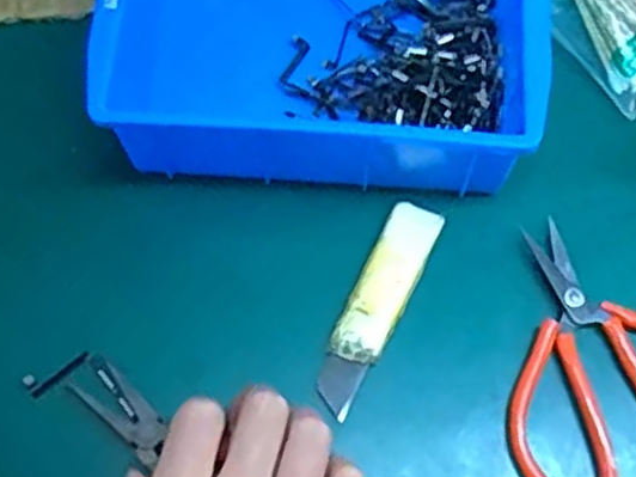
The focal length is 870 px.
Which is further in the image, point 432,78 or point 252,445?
point 432,78

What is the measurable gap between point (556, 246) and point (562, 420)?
8.1 centimetres

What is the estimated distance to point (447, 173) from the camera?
40.9cm

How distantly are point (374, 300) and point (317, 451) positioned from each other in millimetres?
87

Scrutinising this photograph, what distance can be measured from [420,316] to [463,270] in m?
0.031

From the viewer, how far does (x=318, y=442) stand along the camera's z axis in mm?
337

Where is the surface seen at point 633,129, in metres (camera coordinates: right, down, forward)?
(0.160, -0.055, 0.435)

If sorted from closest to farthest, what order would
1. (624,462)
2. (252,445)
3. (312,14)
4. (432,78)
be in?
1. (252,445)
2. (624,462)
3. (432,78)
4. (312,14)

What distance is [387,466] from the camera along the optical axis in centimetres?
37.8

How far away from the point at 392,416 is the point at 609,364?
4.02 inches

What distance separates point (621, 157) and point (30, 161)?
29.2cm

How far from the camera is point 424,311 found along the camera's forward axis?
401mm

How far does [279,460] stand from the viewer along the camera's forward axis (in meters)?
0.330

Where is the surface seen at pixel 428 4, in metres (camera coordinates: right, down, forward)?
(0.058, -0.123, 0.455)

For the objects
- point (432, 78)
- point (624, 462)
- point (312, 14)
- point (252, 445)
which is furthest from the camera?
point (312, 14)

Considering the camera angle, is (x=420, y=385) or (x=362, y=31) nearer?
(x=420, y=385)

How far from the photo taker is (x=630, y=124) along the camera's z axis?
436 millimetres

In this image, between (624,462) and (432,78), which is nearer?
(624,462)

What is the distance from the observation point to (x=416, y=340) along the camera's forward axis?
1.299ft

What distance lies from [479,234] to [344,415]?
0.352 ft

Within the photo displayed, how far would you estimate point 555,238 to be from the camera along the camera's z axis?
0.412 meters

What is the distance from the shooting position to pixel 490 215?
0.417 metres

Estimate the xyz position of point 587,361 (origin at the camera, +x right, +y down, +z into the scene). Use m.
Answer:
(0.123, 0.056, 0.394)
